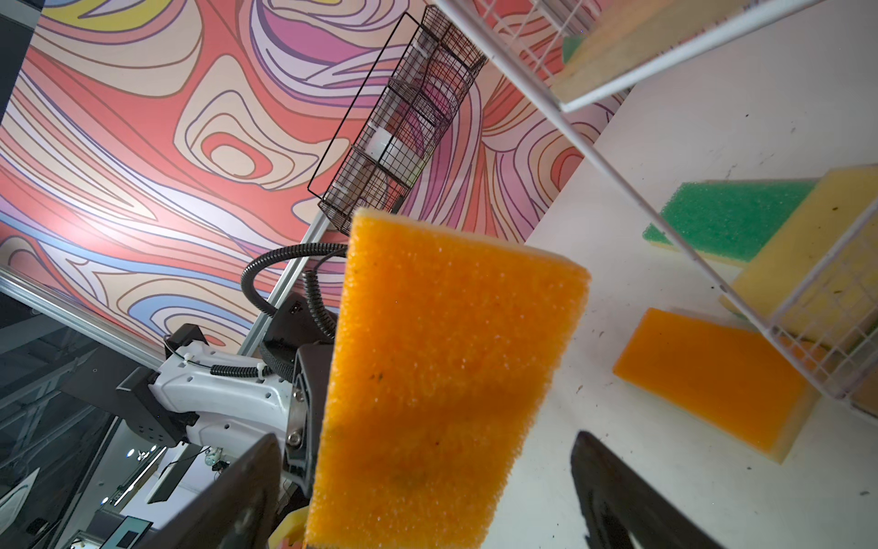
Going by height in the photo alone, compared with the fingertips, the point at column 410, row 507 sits lower.
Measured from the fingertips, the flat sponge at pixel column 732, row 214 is 0.34 metres away.
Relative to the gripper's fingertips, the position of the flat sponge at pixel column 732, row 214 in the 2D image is higher.
